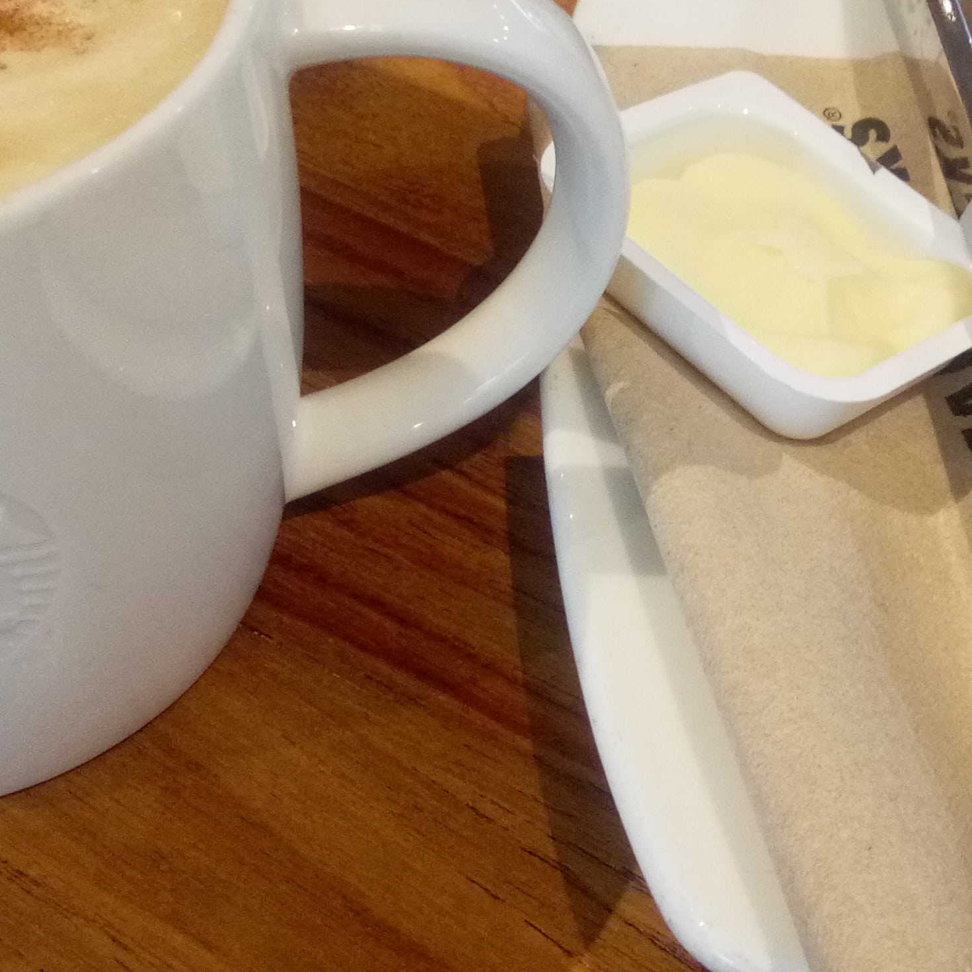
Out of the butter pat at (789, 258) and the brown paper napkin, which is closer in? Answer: The brown paper napkin
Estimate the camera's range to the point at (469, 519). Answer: Around 30.3 cm
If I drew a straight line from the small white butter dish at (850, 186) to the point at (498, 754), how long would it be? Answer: Around 8.3 cm
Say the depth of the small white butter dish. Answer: Around 31.3 cm
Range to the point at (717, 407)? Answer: Around 28.8 cm
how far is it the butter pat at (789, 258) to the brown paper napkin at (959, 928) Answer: Around 9.1 cm
